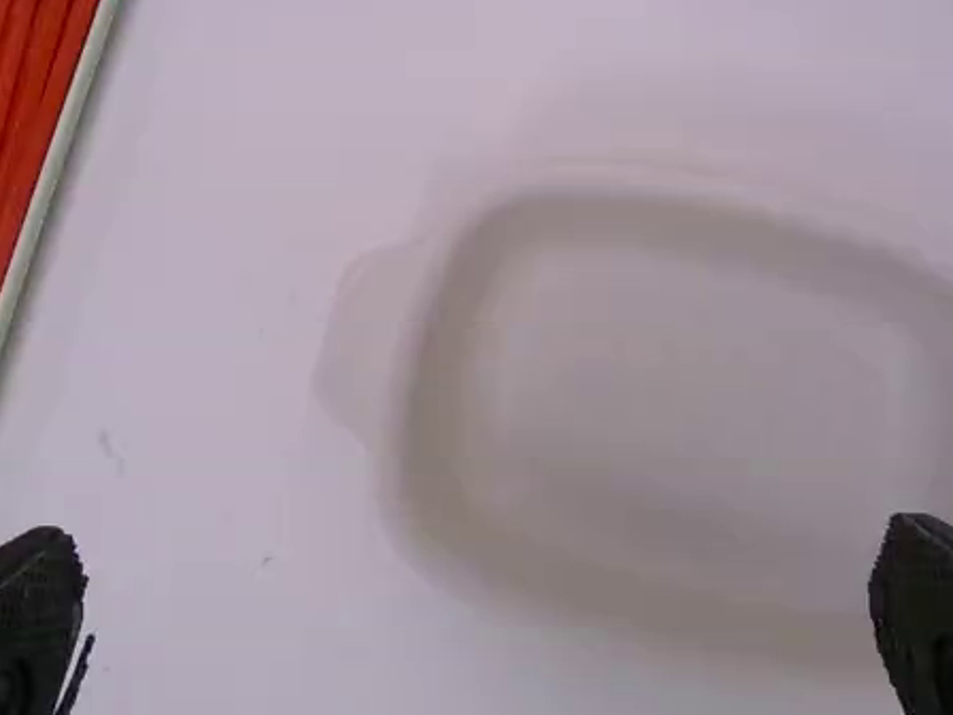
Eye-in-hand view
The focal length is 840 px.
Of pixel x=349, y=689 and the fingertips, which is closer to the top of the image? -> The fingertips are nearer the top of the image than pixel x=349, y=689.
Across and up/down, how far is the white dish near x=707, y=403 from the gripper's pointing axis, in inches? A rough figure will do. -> Aligning the claw with the white dish near x=707, y=403 in gripper coordinates takes 3 in to the right and 4 in down.
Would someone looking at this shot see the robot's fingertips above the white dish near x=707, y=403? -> No.
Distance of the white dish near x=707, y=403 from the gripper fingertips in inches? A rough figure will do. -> From the fingertips, the distance to the white dish near x=707, y=403 comes to 8 in.
